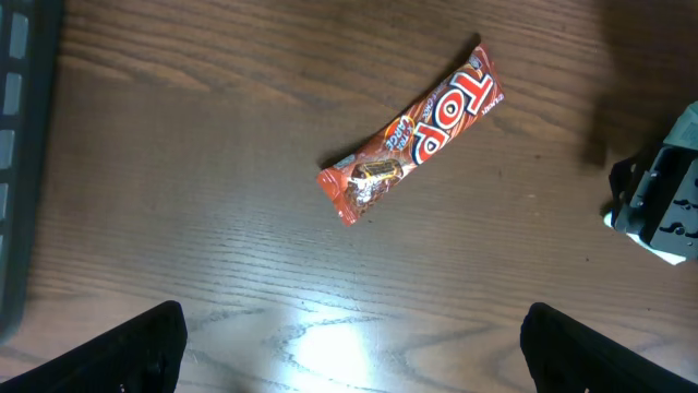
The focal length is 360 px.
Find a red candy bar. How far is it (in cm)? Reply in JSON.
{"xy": [420, 131], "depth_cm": 28.4}
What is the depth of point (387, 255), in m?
0.32
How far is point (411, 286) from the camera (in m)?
0.33
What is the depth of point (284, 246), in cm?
30.9
